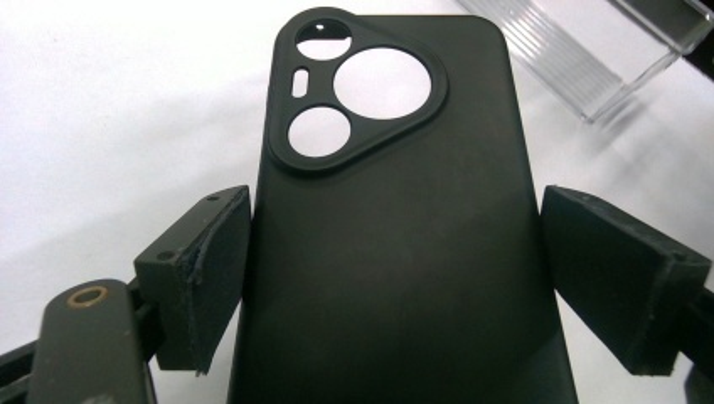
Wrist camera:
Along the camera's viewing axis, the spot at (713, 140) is 0.33 m out.
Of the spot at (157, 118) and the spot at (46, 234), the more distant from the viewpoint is the spot at (157, 118).
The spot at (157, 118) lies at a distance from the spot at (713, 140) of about 0.45 m.
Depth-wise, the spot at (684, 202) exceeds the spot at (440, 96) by 0.18 m.
